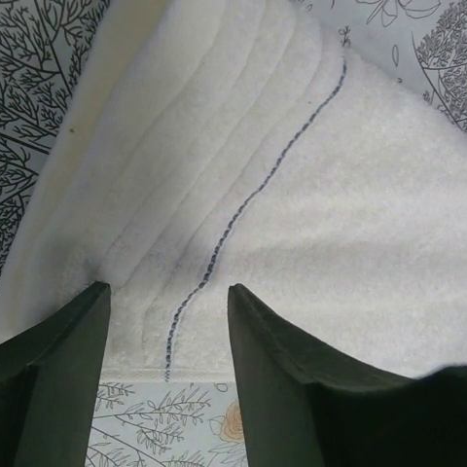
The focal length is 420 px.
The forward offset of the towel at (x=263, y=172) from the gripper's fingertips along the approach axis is 2 inches.
